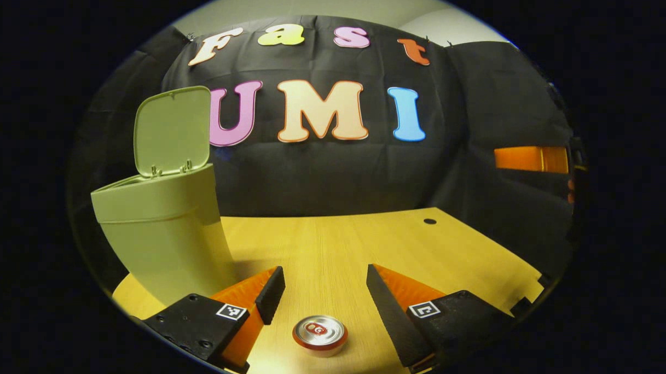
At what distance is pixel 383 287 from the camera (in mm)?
102

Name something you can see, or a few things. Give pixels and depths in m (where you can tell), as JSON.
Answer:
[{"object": "green bin", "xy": [163, 237]}, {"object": "wooden desk", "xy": [359, 247], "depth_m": 0.491}, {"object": "pop can", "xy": [320, 332]}]

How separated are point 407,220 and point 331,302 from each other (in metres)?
0.517

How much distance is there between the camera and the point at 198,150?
0.913 ft

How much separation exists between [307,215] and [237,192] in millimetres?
339

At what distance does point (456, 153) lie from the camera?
0.696 metres

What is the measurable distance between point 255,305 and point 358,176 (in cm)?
66.7

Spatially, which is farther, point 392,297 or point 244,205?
point 244,205

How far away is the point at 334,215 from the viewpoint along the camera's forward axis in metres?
0.765

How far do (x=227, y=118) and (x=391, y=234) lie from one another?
83.2 cm

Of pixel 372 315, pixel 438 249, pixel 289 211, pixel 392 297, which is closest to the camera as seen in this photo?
pixel 392 297

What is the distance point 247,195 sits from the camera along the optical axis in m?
0.699

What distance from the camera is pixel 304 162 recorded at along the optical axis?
2.212 feet

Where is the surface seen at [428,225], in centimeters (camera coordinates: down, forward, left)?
(17.4, 62.6, -39.0)

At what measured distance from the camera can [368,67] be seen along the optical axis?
0.590 metres

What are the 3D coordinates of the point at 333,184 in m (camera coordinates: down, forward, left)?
(-0.011, 0.715, 0.000)

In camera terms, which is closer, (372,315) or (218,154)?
(372,315)

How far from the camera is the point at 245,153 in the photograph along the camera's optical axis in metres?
0.644
